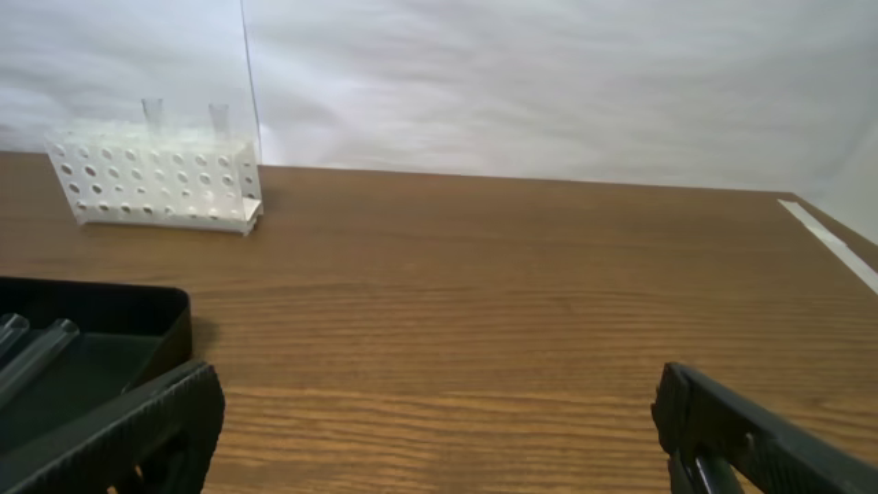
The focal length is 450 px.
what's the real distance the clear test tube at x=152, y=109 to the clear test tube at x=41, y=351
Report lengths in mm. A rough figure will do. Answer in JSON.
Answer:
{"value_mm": 269}
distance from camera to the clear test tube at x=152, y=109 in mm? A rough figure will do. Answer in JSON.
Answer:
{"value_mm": 463}
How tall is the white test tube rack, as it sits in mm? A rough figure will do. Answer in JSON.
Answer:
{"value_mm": 90}
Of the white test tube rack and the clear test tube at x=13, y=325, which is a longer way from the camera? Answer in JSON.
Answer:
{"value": "white test tube rack"}
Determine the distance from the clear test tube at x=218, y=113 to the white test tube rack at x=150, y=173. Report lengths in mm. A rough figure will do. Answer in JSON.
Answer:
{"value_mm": 153}
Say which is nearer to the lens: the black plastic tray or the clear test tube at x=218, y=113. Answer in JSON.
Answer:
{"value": "black plastic tray"}
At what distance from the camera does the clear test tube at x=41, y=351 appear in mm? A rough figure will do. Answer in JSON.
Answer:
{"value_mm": 308}
